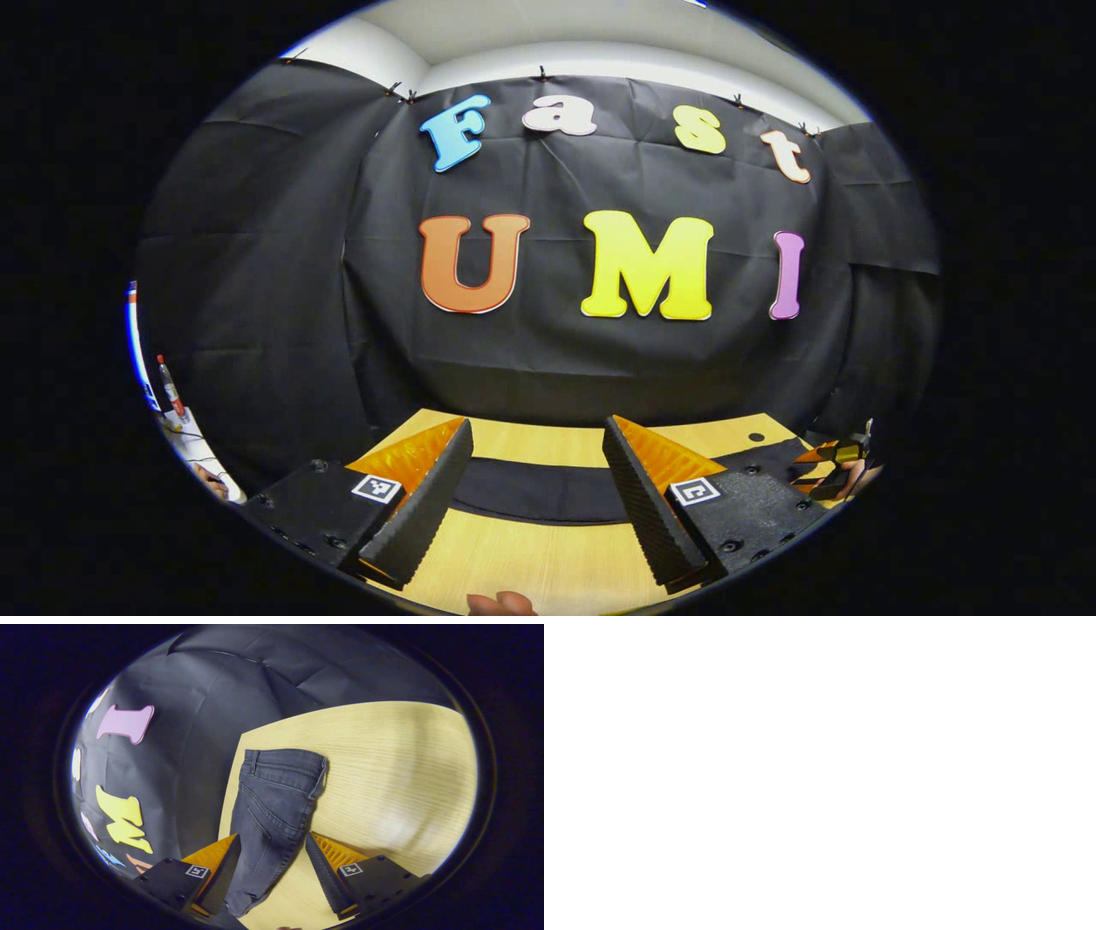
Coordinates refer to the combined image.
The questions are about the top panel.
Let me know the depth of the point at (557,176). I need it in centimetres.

68.0 centimetres

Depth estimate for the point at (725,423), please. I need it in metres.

0.622 metres

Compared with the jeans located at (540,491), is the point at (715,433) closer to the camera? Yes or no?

No

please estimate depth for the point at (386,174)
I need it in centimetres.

70.6 centimetres

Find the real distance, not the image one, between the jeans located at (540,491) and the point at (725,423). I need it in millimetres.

580 millimetres

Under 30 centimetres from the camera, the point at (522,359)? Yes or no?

No

